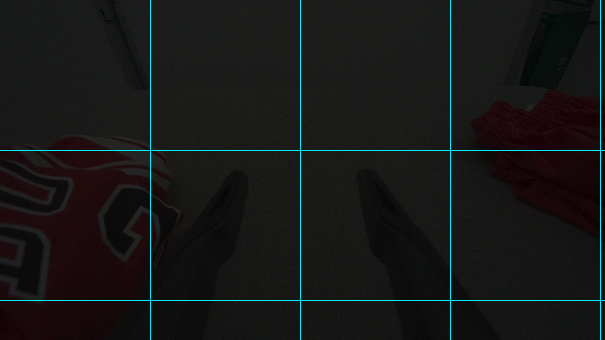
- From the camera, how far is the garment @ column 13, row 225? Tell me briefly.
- It's 10.4 cm away.
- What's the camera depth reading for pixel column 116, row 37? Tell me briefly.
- Roughly 66.9 cm from the viewpoint.
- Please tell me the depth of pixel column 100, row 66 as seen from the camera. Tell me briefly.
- Approximately 71.6 cm.
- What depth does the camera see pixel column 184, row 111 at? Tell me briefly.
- Roughly 35.1 cm from the viewpoint.
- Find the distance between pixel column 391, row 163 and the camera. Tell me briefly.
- About 25.2 cm from the camera.
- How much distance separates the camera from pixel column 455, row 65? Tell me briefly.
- Maybe 64.2 cm.
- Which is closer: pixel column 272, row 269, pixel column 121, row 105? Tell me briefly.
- Pixel column 272, row 269 is nearer.
